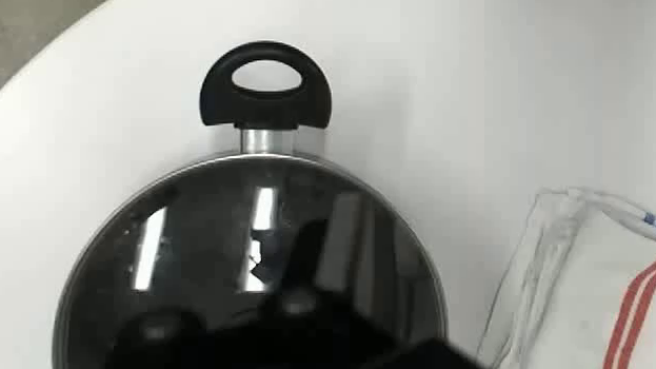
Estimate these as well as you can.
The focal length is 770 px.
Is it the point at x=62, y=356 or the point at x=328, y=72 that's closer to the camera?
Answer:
The point at x=62, y=356.
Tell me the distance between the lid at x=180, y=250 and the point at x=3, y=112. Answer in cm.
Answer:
Approx. 19 cm.
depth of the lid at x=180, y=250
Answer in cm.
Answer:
Approx. 53 cm.
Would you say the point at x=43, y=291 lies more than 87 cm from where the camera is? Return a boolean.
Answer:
False
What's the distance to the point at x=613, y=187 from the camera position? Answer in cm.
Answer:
Approx. 62 cm.
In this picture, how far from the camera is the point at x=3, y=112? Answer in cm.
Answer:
Approx. 61 cm.
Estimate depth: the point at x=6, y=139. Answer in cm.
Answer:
Approx. 61 cm.
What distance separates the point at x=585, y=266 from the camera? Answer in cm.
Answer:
Approx. 59 cm.
